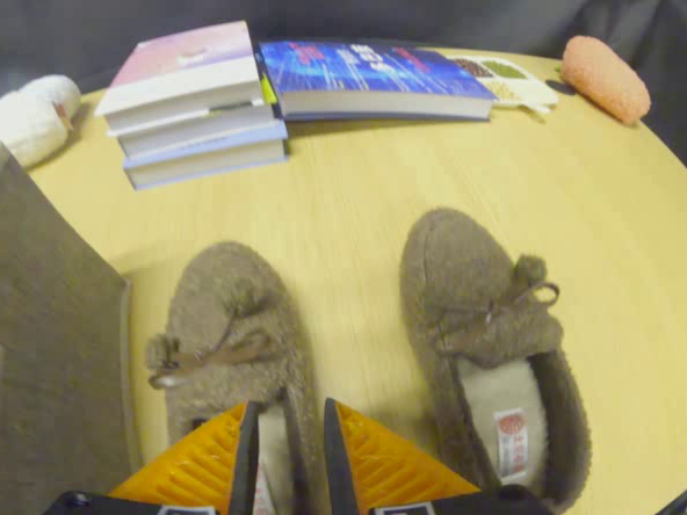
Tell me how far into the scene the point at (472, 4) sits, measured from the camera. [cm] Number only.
62.5

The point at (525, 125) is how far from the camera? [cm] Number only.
46.7

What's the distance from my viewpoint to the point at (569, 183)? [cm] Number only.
39.7

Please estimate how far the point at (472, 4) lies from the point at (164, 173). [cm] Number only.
77.5

